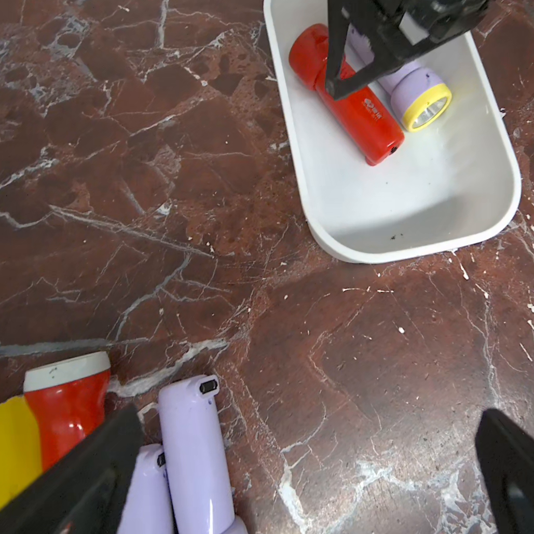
- Scanning the picture right to left like Arabic text, which would you reach first, the lavender flashlight at [206, 520] or the red flashlight at [366, 120]?
A. the red flashlight B. the lavender flashlight
- A
- From the camera's view, is it untrue that the red flashlight at [366, 120] is not to the left of the lavender flashlight at [206, 520]?
A. no B. yes
- A
- If y coordinates were measured upward from the bottom edge of the photo, which of the lavender flashlight at [206, 520] or the red flashlight at [366, 120] would have the larger y?
A. the red flashlight B. the lavender flashlight
- A
- Scanning this image right to left, as in Arabic, would you reach the white tub at [438, 197] after or before the centre?
A. before B. after
- A
